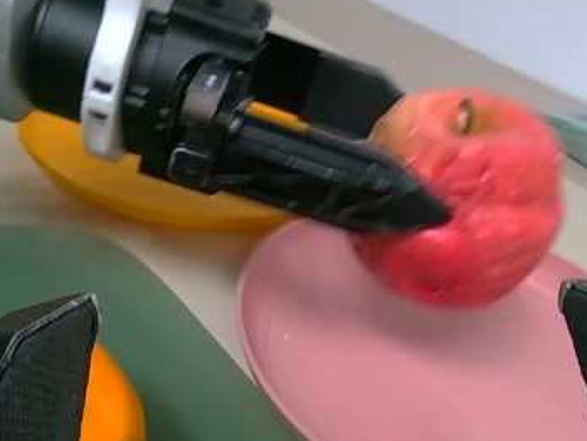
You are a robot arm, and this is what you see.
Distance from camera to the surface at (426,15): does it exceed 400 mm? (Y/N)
Y

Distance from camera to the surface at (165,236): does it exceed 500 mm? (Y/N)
N

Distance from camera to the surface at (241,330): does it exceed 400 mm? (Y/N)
N

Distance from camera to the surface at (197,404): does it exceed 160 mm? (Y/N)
Y

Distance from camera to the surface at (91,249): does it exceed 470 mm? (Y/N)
N

